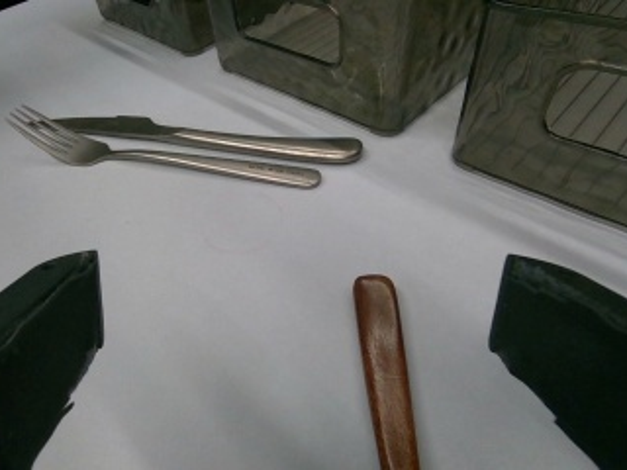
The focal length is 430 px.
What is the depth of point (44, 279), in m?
0.074
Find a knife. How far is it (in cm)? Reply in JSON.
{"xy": [314, 149], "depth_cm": 22.5}
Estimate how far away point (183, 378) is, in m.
0.156
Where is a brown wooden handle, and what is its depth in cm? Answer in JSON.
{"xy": [375, 296], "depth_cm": 15.9}
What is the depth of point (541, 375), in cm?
7.4
